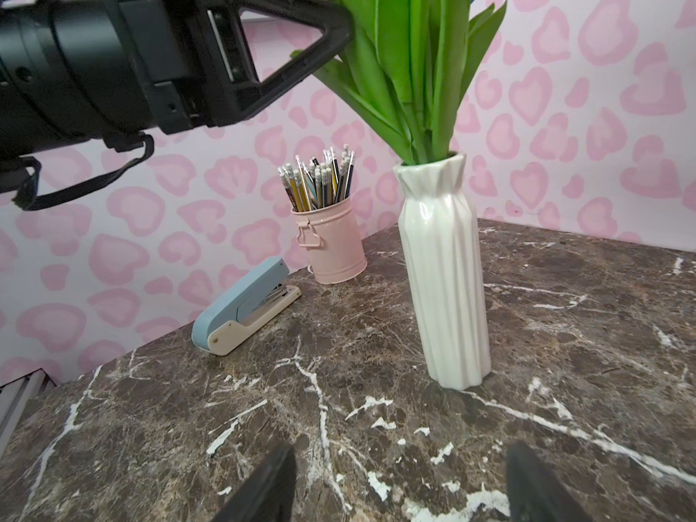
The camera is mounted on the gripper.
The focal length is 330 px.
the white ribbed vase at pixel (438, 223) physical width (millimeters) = 58
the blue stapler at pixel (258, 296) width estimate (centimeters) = 6.2
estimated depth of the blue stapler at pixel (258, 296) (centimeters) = 45.0
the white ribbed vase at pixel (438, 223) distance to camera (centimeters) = 23.0
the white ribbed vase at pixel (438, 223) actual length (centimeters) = 17.9
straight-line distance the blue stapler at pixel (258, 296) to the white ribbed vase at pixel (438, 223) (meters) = 0.317
